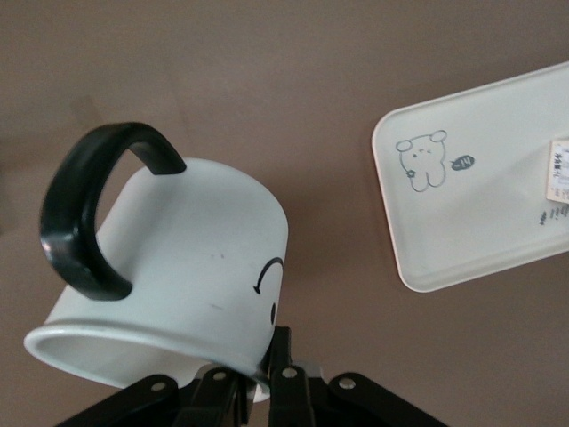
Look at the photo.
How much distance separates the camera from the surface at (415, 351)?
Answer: Close to 444 mm.
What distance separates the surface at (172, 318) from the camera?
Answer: About 102 mm.
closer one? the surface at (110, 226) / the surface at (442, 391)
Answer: Going with the surface at (110, 226).
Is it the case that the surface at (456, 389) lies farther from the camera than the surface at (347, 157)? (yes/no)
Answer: yes
